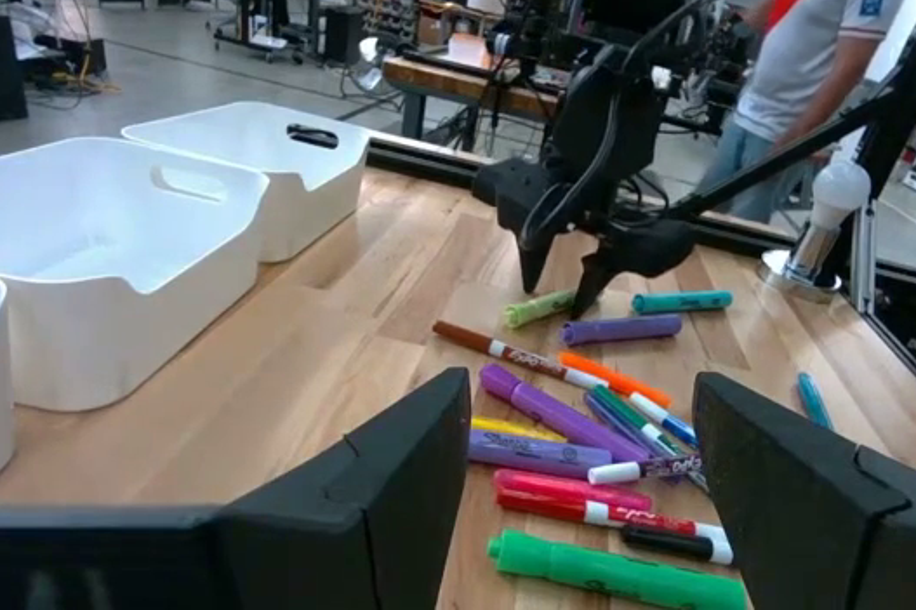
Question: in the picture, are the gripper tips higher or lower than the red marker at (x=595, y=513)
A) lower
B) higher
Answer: B)

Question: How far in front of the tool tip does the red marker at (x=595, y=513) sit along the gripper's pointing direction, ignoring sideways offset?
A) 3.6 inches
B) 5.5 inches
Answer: B)

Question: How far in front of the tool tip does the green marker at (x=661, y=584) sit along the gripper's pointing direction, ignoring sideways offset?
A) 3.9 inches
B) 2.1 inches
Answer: A)

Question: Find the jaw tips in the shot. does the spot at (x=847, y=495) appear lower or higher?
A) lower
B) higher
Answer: A)

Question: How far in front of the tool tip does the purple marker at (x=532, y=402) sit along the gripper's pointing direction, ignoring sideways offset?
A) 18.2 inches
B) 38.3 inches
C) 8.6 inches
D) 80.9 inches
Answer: C)

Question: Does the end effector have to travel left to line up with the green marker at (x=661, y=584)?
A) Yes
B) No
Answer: B)

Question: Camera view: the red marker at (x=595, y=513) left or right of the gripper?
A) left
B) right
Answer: B)

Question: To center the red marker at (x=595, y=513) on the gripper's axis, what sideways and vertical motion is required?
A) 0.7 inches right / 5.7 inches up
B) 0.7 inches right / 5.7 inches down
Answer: B)

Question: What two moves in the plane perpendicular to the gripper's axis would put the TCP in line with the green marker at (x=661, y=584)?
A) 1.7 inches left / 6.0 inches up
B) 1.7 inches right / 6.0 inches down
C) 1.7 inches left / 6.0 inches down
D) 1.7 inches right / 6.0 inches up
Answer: B)

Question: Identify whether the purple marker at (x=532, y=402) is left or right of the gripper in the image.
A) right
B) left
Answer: B)

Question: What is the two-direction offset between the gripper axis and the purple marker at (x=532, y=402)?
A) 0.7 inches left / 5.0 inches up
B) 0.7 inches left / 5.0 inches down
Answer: B)

